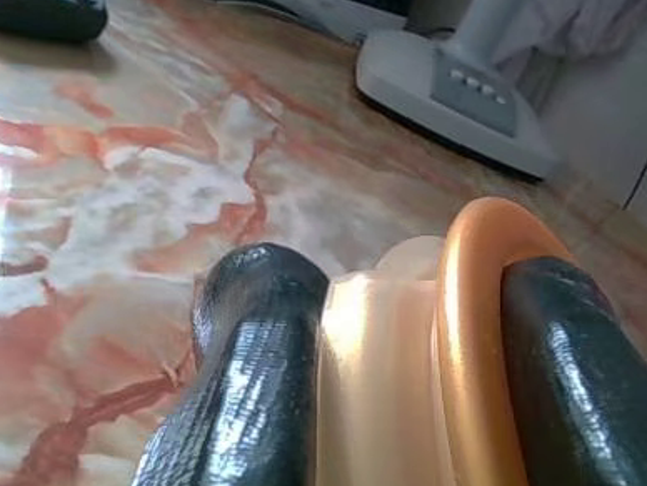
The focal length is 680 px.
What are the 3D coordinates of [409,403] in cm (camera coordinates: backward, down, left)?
(-7.7, 1.8, -1.0)

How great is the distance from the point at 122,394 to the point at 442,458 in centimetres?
17.6

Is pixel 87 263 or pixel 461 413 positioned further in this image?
pixel 87 263

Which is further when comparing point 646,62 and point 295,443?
point 646,62

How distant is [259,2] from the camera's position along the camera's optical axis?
766 mm

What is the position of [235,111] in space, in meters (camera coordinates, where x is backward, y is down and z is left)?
(-0.457, -0.088, 0.058)

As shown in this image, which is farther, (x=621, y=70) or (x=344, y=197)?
(x=621, y=70)

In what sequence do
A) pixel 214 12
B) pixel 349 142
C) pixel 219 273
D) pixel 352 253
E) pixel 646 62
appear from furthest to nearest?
pixel 646 62 > pixel 214 12 > pixel 349 142 > pixel 352 253 > pixel 219 273

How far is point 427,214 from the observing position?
18.09 inches

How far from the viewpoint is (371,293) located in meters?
0.09

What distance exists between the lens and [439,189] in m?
0.51

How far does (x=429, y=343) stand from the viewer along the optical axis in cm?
8.1

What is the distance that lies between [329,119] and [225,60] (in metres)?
0.09

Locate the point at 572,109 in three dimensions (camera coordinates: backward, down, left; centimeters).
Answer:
(-83.6, -16.8, -31.3)

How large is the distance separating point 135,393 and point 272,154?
227 mm

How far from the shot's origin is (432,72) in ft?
2.03

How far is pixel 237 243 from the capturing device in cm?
32.9

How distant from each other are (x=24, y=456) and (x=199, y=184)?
0.19m

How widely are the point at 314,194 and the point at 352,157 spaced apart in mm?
85

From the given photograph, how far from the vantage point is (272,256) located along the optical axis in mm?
95

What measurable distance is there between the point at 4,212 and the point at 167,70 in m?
0.21

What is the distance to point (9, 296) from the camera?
240 mm

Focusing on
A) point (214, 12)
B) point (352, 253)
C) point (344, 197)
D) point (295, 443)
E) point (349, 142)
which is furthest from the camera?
point (214, 12)
